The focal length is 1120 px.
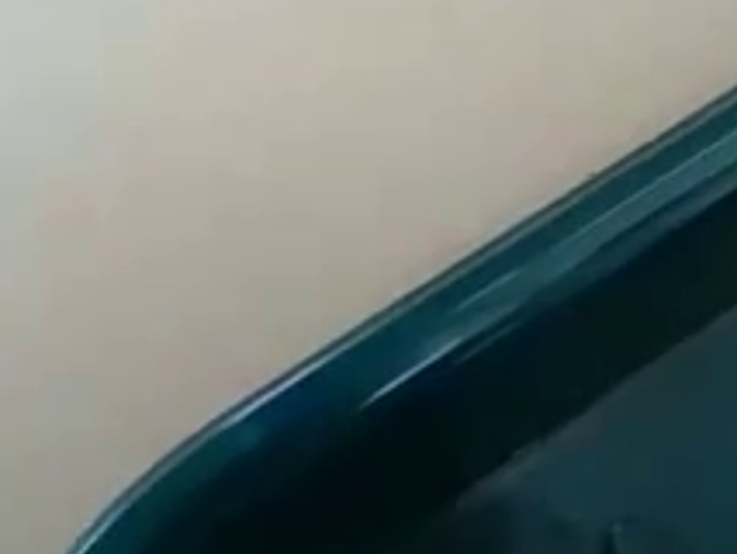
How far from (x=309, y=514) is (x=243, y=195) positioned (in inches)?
1.62

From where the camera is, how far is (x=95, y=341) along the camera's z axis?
0.453ft

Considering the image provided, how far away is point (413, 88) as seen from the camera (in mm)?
146

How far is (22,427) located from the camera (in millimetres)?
136

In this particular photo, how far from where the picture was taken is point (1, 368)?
0.137 metres

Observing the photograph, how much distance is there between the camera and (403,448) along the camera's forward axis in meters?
0.125

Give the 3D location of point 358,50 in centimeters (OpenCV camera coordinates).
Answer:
(-0.1, -2.9, 14.6)

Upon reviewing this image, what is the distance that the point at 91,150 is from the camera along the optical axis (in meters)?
0.142

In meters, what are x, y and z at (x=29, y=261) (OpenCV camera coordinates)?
(-0.040, -0.002, 0.139)

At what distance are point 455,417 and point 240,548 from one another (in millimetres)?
28

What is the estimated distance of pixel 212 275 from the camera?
0.460ft

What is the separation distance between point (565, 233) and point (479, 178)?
0.062ft

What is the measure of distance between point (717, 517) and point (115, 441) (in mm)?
73

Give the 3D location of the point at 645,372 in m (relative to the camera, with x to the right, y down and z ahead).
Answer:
(0.034, 0.012, 0.135)

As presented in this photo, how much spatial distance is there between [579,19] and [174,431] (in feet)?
0.243

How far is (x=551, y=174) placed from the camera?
0.144 m

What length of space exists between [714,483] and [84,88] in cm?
9.1

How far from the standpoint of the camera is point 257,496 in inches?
4.76
